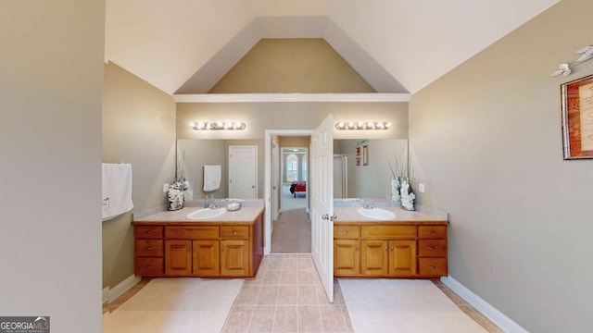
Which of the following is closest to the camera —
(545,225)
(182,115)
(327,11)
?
(545,225)

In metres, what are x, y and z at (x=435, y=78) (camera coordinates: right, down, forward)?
(1.83, -1.17, 2.63)

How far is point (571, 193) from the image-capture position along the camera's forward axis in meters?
1.47

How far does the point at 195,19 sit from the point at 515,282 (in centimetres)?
426

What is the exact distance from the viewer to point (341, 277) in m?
2.62

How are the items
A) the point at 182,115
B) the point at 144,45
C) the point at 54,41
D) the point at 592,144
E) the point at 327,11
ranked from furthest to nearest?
the point at 182,115, the point at 327,11, the point at 144,45, the point at 592,144, the point at 54,41

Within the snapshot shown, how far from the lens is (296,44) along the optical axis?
11.3ft

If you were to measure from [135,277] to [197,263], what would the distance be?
807 millimetres

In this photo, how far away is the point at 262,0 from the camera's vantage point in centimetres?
262

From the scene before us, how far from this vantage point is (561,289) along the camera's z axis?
4.95 feet

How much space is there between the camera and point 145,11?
6.56 feet

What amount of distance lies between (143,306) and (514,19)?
4525mm

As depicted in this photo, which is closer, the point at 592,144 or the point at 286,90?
the point at 592,144

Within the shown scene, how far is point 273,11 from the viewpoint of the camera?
279 centimetres

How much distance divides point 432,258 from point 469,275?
367 mm

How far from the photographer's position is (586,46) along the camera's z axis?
1379 mm

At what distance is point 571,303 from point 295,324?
215 cm

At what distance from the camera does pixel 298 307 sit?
2.13 metres

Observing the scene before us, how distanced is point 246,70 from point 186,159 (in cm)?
185

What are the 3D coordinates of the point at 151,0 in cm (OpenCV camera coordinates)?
(-144, -165, 197)

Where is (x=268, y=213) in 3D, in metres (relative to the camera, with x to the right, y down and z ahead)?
(-0.48, 0.79, 3.36)

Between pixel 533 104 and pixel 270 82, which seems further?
pixel 270 82

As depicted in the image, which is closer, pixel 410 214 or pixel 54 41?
pixel 54 41
